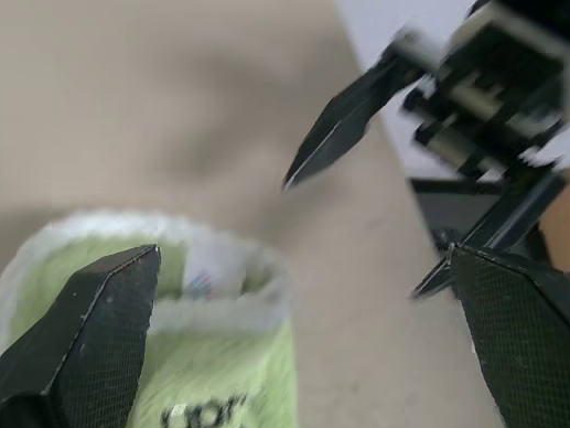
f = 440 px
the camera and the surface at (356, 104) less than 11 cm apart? no
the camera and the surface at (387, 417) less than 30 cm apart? yes
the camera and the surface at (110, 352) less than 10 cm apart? yes
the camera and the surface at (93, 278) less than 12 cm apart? yes
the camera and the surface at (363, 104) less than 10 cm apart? no
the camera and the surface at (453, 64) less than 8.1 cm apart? no
